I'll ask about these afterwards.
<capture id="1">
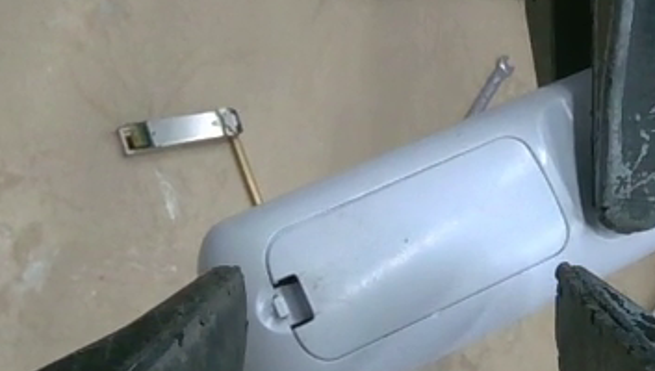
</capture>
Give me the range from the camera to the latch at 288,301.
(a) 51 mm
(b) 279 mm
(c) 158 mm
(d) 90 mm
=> c
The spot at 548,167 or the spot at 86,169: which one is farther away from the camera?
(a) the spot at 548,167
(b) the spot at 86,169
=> b
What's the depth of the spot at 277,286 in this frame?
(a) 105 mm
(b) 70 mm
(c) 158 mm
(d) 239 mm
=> c
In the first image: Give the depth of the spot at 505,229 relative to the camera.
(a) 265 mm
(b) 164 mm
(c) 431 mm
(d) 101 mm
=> b
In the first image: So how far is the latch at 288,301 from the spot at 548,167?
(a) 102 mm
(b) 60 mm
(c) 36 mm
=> b
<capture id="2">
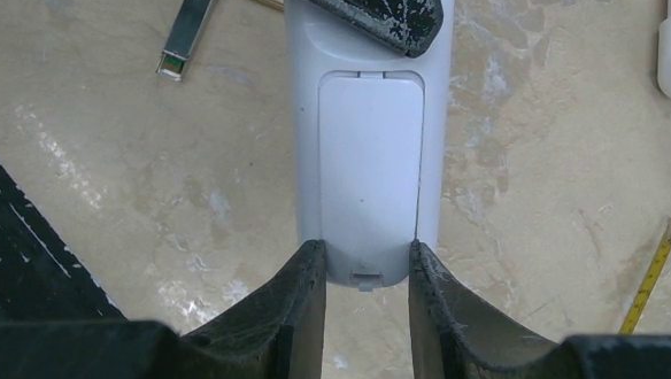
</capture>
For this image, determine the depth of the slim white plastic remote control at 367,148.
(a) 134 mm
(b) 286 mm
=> a
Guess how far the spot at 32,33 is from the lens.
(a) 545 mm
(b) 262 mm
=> b
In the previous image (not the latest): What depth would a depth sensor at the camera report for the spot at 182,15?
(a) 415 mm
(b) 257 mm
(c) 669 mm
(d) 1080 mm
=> a
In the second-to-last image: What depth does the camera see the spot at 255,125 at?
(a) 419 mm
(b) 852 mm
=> a
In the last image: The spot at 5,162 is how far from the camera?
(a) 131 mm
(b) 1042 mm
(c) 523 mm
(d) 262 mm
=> d
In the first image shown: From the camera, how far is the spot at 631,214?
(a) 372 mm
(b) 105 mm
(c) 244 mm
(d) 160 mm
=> d
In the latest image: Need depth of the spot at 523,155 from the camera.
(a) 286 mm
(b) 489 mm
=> a
